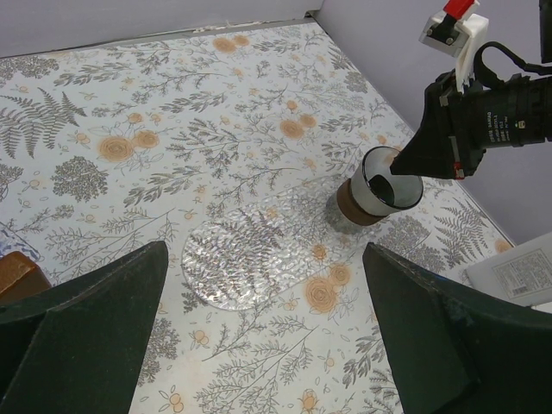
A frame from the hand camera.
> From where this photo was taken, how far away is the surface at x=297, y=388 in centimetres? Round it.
Approx. 35 cm
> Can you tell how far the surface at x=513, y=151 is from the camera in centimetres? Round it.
Approx. 58 cm
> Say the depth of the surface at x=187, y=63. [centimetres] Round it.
Approx. 54 cm
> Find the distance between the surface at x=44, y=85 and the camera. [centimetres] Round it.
Approx. 44 cm
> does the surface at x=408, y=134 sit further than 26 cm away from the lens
Yes
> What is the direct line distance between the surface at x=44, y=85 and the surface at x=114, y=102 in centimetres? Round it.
Approx. 9 cm
